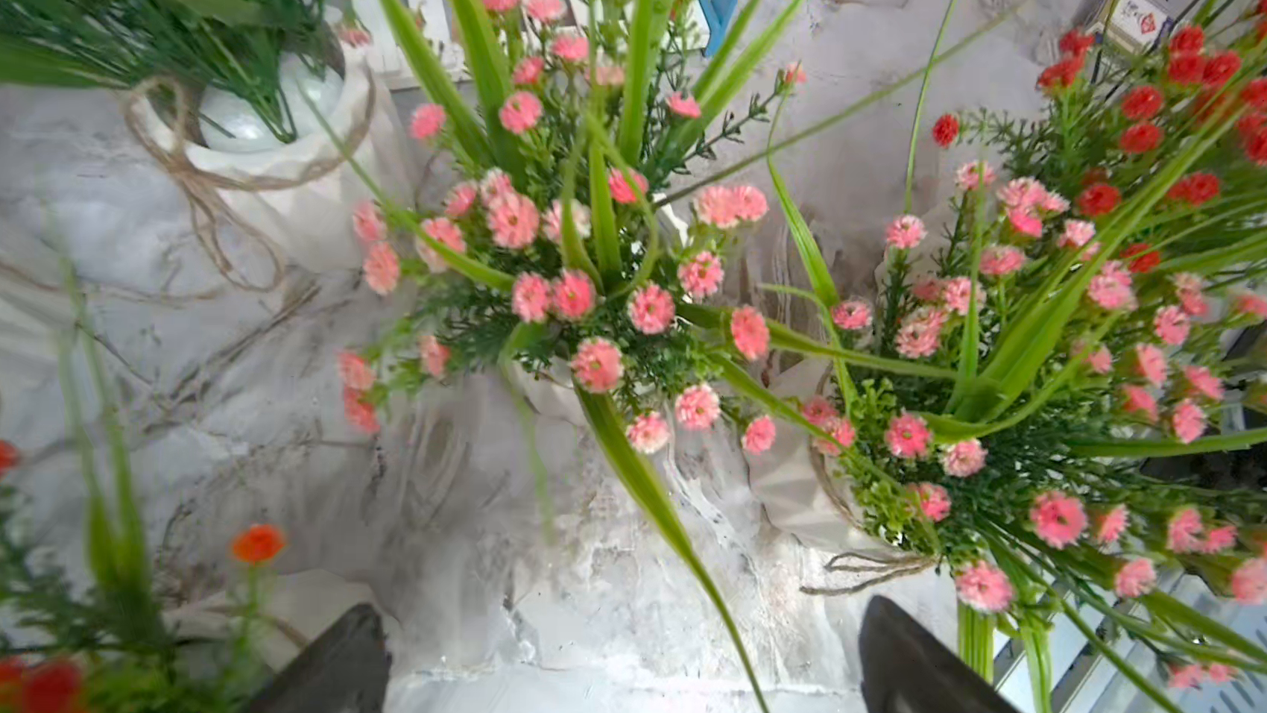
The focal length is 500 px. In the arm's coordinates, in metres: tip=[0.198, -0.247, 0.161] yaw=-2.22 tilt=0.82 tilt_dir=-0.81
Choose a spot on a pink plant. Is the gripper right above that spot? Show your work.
Pink plant: pixel (1060, 517)
Going straight down, the gripper lands at: (567, 568)
Offset right in the picture ≈ 0.095 m
Offset up in the picture ≈ 0.018 m
Picture right, in the arm's axes = (cos(yaw), sin(yaw)) = (cos(-2.22), sin(-2.22)) = (-0.605, -0.797)
Picture up, in the arm's axes = (-sin(yaw), cos(yaw)) = (0.797, -0.605)
Move = offset right · picture right + offset up · picture up = 0.095 · (-0.605, -0.797) + 0.018 · (0.797, -0.605) = (-0.043, -0.087) m
New position = tip + move = (0.198, -0.247) + (-0.043, -0.087) = (0.155, -0.334) m
Distance to move = √((-0.043)² + (-0.087)²) = 0.097 m
Lined up (within 0.02 m)? 0.097 ≥ 0.02, so no
